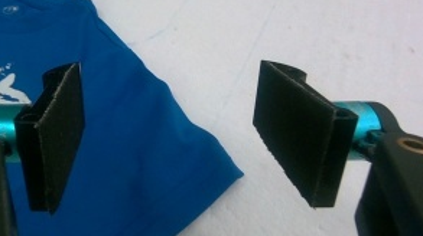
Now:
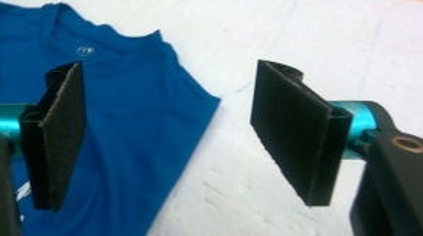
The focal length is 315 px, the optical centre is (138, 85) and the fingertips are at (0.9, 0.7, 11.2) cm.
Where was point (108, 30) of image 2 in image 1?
out of view
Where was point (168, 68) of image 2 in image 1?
[87, 20]
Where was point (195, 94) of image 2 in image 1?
[111, 42]
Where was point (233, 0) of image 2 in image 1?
out of view
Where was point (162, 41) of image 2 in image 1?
out of view
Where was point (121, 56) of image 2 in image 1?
[44, 12]
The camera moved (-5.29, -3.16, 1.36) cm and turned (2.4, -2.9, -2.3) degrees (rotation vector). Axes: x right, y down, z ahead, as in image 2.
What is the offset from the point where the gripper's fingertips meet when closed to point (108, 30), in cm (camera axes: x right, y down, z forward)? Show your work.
Same point in image 1: out of view, so can't triangulate
Estimated depth ≈ 30.1 cm
Right of the camera = (x − centre x) × depth / focal length = (108 − 138) × 30.1 / 315 = -2.9 cm
Down from the camera = (y − centre y) × depth / focal length = (30 − 85) × 30.1 / 315 = -5.3 cm
From the fingertips = (right, down, depth) − fingertips = (-2.9, -5.3, 30.1) − (0.9, 0.7, 11.2) = (-3.8, -6.0, 18.9) cm
Between the fingers? no
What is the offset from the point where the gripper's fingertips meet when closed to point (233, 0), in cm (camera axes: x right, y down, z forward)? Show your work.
Same point in image 1: out of view, so can't triangulate
Estimated depth ≈ 32.2 cm
Right of the camera = (x − centre x) × depth / focal length = (233 − 138) × 32.2 / 315 = 9.7 cm
Down from the camera = (y − centre y) × depth / focal length = (0 − 85) × 32.2 / 315 = -8.7 cm
From the fingertips = (right, down, depth) − fingertips = (9.7, -8.7, 32.2) − (0.9, 0.7, 11.2) = (8.8, -9.4, 21.0) cm
Between the fingers? no
